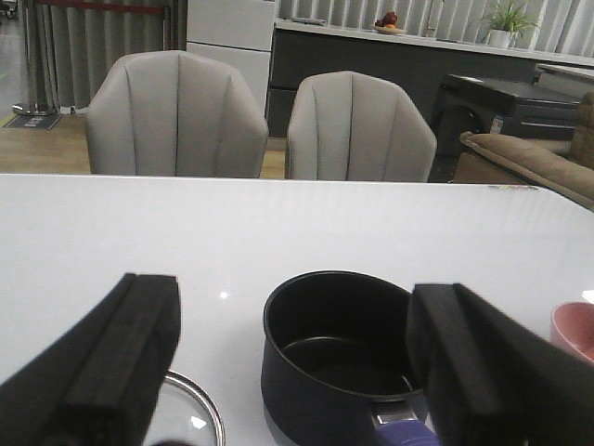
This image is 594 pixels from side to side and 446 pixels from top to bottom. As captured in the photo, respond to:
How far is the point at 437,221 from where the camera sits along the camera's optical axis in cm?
85.6

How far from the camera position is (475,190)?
1.03 m

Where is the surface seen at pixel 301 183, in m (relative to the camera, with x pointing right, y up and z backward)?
(0.007, 0.039, -0.941)

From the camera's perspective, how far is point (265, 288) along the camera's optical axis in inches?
23.28

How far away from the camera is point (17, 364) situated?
1.415 ft

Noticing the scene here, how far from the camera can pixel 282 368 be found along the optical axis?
0.37 m

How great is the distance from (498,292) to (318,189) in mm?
395

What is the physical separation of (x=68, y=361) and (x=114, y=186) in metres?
0.80

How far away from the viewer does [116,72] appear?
4.007 feet

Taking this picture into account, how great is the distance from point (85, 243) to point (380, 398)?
47.2 centimetres

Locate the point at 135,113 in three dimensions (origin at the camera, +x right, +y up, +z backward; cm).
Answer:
(-44.3, 24.2, -125.1)

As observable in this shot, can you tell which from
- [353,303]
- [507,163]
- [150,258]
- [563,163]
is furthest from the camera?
[507,163]

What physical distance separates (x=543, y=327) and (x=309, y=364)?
33.2cm

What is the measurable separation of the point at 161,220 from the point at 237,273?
0.18 metres

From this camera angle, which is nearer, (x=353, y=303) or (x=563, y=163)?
(x=353, y=303)

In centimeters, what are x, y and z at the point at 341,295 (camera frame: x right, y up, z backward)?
(4.6, -9.9, -48.6)

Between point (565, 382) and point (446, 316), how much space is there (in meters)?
0.03

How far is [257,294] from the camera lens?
22.67 inches

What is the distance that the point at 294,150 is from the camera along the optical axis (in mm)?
1284

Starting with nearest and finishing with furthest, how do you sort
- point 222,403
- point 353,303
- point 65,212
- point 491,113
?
point 222,403 < point 353,303 < point 65,212 < point 491,113

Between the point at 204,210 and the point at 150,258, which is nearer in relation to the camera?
the point at 150,258

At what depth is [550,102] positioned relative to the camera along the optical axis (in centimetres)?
192.9

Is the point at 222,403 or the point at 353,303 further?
the point at 353,303
